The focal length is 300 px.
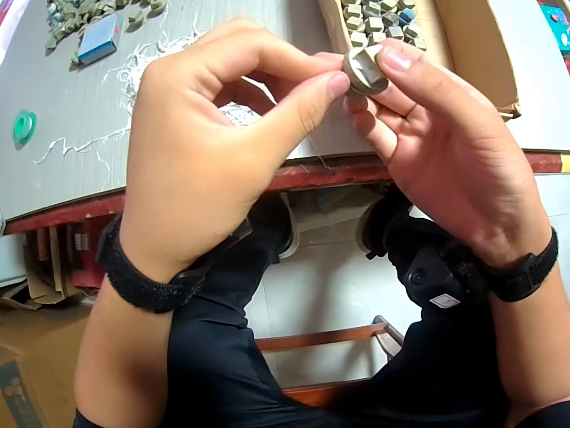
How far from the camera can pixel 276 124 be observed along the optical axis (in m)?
0.115

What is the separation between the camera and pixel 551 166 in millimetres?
332

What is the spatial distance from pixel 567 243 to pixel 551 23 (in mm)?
1077

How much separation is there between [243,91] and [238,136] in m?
0.067

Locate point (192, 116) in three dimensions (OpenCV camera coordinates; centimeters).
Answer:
(-3.5, -3.6, 10.3)

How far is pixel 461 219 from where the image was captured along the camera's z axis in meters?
0.149

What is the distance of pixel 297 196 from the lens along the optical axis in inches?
27.14

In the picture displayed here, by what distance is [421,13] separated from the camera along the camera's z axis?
0.328m

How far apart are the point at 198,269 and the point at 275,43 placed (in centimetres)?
11.5

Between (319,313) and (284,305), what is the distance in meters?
0.121

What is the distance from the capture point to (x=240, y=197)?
0.119 metres

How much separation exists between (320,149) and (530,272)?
24.5 centimetres

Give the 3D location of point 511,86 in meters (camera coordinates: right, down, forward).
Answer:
(0.236, -0.145, 0.229)

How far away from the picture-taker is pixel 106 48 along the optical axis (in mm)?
327

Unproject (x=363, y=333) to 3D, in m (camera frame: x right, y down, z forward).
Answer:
(0.234, 0.369, 0.842)

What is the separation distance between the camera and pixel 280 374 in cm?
96.5

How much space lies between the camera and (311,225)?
0.707 meters
